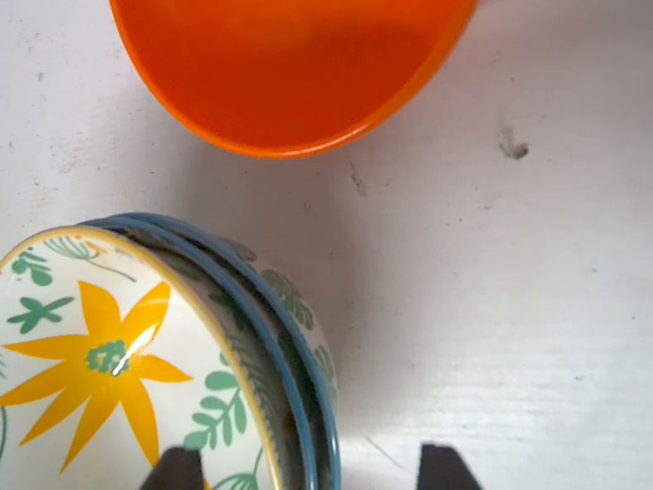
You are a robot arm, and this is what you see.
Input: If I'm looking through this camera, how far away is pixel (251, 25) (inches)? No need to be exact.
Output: 7
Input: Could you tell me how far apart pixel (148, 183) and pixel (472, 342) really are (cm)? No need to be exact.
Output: 14
